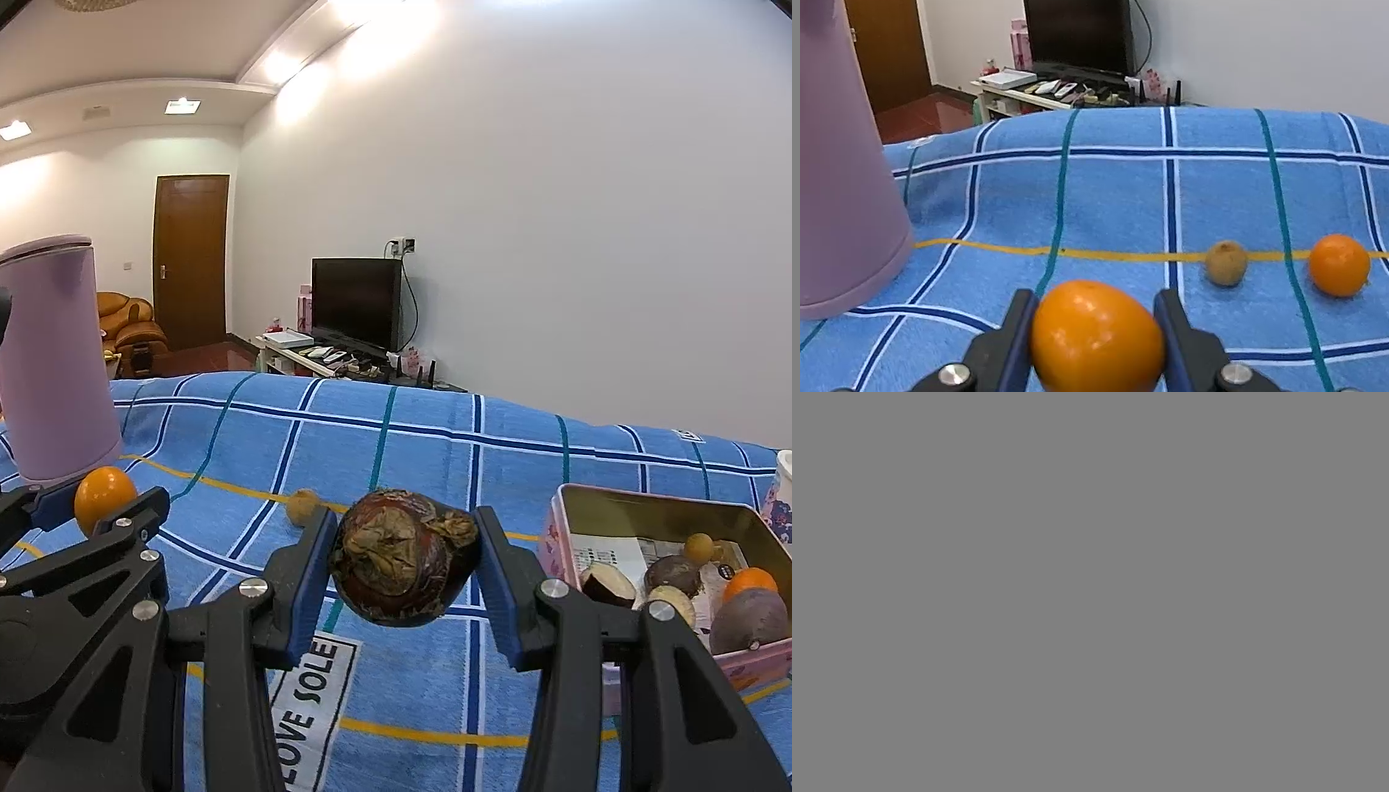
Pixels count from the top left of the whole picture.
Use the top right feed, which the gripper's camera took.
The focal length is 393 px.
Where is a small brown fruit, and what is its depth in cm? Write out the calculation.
Pixel: (1226, 262)
Edges: (1215, 284), (1236, 241)
Apparent size = sqrt((1236 - 1215)^2 + (284 - 241)^2) = 48 px
Real size: about 2.9 cm
Depth = focal length * real size / apparent size = 393 * 2.9 / 48 = 23.7 cm
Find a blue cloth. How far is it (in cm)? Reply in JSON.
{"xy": [1106, 181], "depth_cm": 28.2}
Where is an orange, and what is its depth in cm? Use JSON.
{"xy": [1097, 350], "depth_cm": 8.9}
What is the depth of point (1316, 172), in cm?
26.0
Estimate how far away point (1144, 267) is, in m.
0.24
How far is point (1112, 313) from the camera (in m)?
0.10
